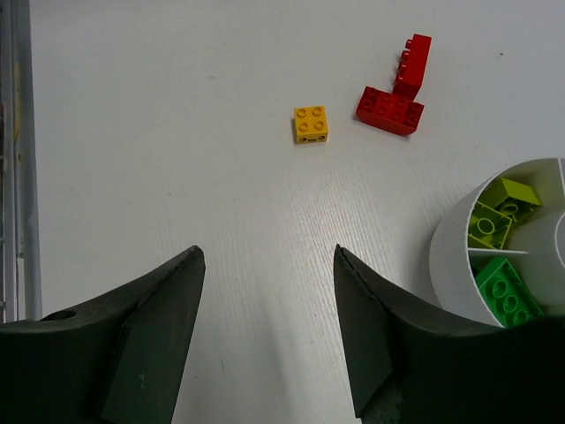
**Question:** Compared with the jaws, is the round white divided dish near <534, 249> on the left or the right?
**Answer:** right

**Question:** Along the direction of approach, how far does the round white divided dish near <534, 249> lie ahead of the tips (inches)?
**Answer:** 1.8

